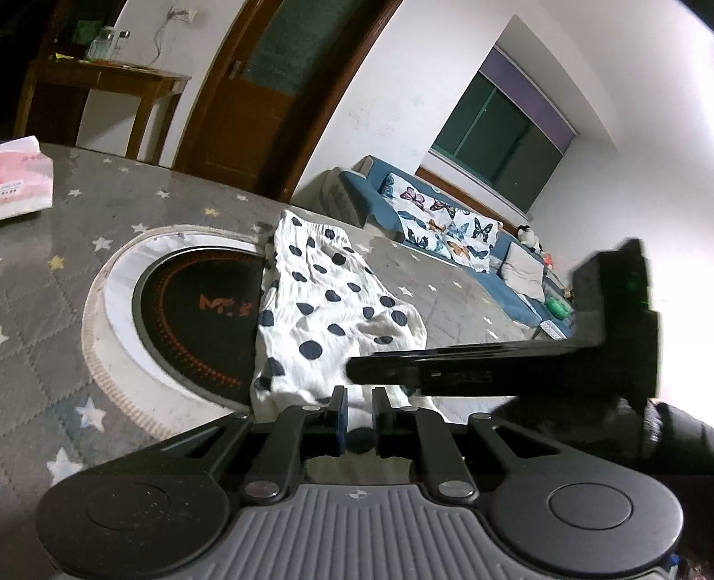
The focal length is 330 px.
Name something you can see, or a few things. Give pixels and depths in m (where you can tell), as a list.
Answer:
- bench (54, 321)
- round dark inset (197, 312): 0.269 m

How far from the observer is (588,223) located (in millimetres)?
2832

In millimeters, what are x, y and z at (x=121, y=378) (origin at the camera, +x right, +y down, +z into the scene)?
(-161, 44, 178)

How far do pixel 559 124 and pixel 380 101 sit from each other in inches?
99.10

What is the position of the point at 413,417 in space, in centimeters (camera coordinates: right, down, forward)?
(1.7, 3.2, 9.8)

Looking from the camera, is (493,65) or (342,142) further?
(493,65)

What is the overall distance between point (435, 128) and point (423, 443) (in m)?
2.51

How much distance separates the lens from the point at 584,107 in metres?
2.29

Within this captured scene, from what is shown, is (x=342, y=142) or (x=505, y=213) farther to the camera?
(x=505, y=213)

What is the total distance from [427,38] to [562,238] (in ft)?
8.32

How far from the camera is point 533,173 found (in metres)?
3.26

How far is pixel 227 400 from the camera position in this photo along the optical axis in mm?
217

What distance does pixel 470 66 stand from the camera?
1.81 metres

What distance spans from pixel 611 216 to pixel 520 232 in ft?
3.56

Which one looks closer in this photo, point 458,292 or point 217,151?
point 458,292

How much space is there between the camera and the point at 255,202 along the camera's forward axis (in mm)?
525

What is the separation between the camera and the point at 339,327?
0.34m

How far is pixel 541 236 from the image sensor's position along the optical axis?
132.22 inches
